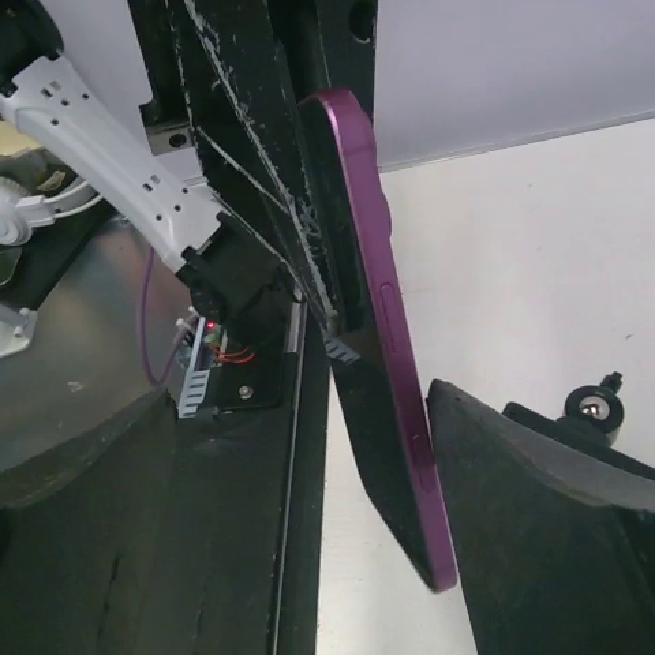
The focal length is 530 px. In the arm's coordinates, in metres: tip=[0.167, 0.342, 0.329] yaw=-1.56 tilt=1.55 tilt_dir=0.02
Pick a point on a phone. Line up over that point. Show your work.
Phone: at (370, 354)
Going straight down, the gripper lands at: (430, 613)
Offset right in the picture ~ 0.022 m, ignoring height (the point only appears left of the landing spot because of the viewpoint)
Offset up in the picture ~ 0.005 m
Picture right, in the arm's axes = (cos(yaw), sin(yaw)) = (cos(-1.56), sin(-1.56)) = (0.011, -1.000)
Picture up, in the arm's axes = (-sin(yaw), cos(yaw)) = (1.000, 0.011)
Move = offset right * picture right + offset up * picture up = 0.022 * (0.011, -1.000) + 0.005 * (1.000, 0.011) = (0.005, -0.022) m
Goal = tip + move = (0.167, 0.342) + (0.005, -0.022) = (0.172, 0.320) m
Distance to move = sqrt(0.005**2 + (-0.022)**2) = 0.023 m
Lined up already (within 0.02 m)? 0.023 >= 0.02, so no
